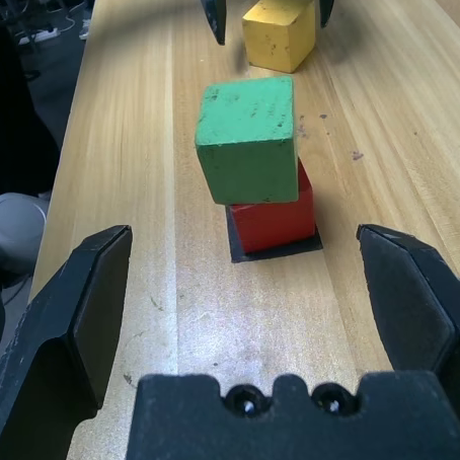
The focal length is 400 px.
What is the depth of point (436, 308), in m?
0.081
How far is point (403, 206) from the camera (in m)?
0.219
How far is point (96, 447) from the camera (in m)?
0.181
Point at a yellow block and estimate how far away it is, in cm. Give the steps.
Location: (280, 26)
Opposite edges: (243, 33), (315, 33)
Apparent span = 315 − 243 = 72 px
Actual span ≈ 5.6 cm
Distance = focal length × actual span ÷ apparent span = 400 × 5.6 ÷ 72 = 31.1 cm
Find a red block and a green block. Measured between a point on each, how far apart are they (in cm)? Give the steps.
Red block: pixel (265, 226), depth ≈ 20.6 cm
Green block: pixel (245, 147), depth ≈ 16.5 cm
Gap in the image plane ≈ 3.6 cm
Depth gap = 20.6 − 16.5 = 4.1 cm
Total distance = √(gap in the image plane² + depth gap²) = √(3.6² + 4.1²) = 5.5 cm
